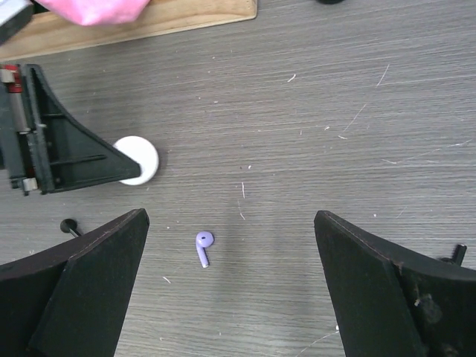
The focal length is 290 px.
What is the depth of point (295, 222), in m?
0.271
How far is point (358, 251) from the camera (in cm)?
9.8
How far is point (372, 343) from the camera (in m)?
0.088
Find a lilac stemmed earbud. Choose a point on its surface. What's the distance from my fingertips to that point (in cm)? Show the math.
Where the fingertips would meet: at (229, 217), depth ≈ 14.9 cm
Lilac stemmed earbud: at (205, 239), depth ≈ 27.5 cm
Forward = object depth - fingertip depth = 27.5 - 14.9 = 12.6 cm
Right of the fingertips ≈ -2.4 cm
Down from the fingertips ≈ 3.7 cm
Distance = √(forward² + right² + down²) = √(12.6² + (-2.4)² + 3.7²) = 13.3 cm
